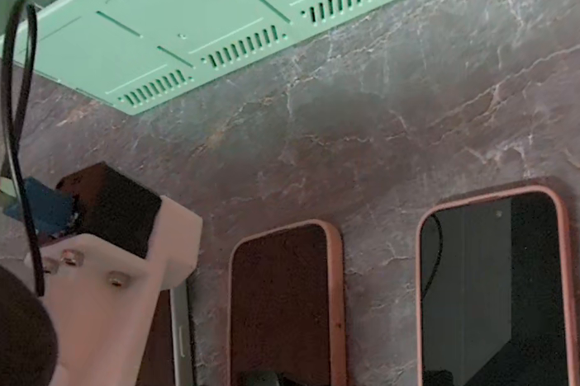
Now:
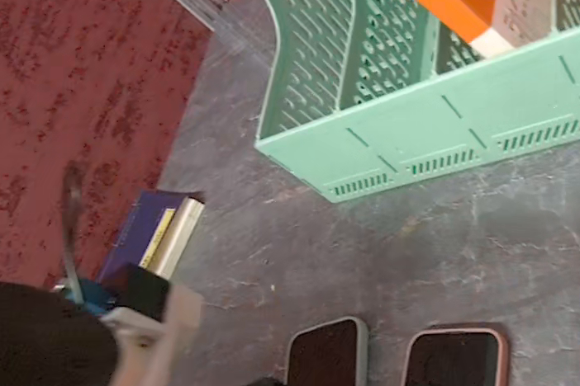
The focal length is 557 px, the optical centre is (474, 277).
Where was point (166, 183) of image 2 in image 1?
out of view
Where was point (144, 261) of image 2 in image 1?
out of view
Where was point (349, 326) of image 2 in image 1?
hidden
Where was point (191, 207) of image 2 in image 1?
out of view
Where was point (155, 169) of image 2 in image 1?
out of view
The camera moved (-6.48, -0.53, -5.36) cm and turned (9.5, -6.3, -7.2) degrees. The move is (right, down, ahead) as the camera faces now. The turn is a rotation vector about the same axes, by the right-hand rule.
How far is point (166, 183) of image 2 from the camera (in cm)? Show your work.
Same point in image 1: out of view, so can't triangulate
Estimated depth ≈ 66.3 cm
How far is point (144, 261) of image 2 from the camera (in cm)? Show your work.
Same point in image 1: out of view, so can't triangulate
Estimated depth ≈ 59.5 cm
